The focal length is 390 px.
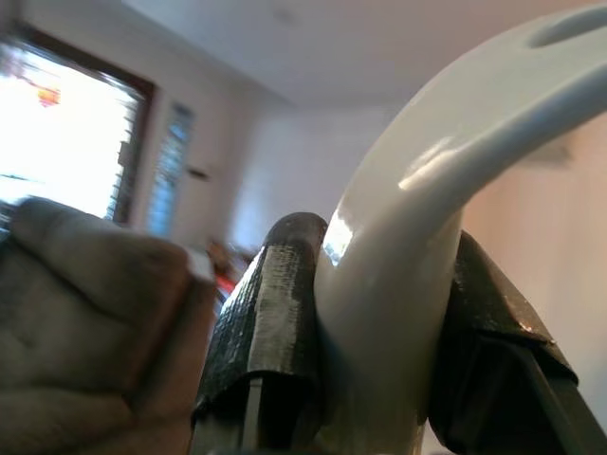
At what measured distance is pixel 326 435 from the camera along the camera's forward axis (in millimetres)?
65

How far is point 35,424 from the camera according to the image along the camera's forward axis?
0.799 metres

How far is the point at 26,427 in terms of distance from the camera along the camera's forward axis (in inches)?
31.14

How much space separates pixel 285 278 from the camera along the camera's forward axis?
64mm

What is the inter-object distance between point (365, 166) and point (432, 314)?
25mm

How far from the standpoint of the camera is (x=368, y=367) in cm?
6.0

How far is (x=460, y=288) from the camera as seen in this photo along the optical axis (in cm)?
6.5

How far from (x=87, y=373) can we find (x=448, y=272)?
3.386 ft

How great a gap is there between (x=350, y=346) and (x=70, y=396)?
1.031 m

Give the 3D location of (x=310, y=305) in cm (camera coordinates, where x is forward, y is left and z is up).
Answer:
(6.2, -0.1, -1.4)

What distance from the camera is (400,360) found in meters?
0.060

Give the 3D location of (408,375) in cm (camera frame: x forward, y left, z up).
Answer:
(6.2, -1.7, -2.5)

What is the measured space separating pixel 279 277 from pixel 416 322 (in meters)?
0.023

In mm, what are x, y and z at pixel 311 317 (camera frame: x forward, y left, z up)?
(61, -1, -15)

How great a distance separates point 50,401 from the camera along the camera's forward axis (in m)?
0.840

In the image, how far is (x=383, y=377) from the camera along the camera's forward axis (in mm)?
61
